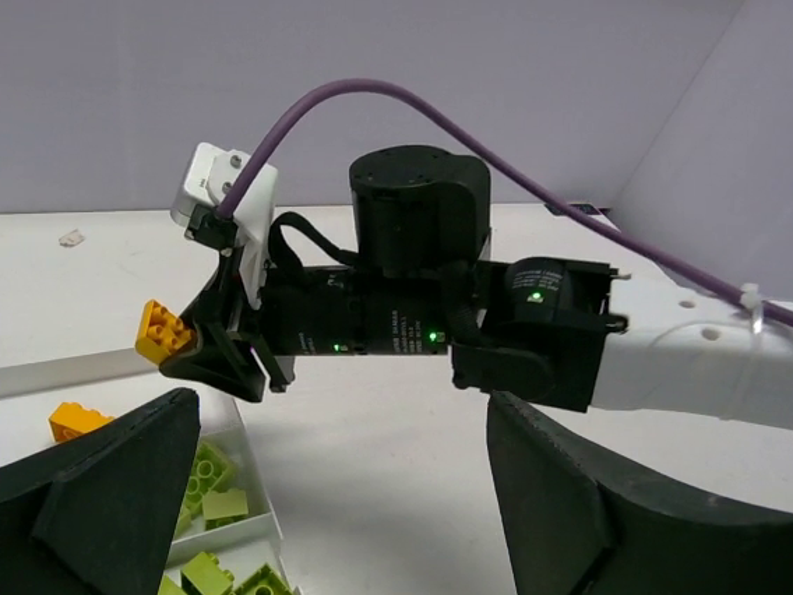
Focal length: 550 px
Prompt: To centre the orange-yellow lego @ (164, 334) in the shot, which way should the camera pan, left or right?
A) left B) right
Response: A) left

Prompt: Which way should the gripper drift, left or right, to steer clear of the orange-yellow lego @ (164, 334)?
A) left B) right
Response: B) right

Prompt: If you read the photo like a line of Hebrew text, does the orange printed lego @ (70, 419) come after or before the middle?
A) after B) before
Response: A) after

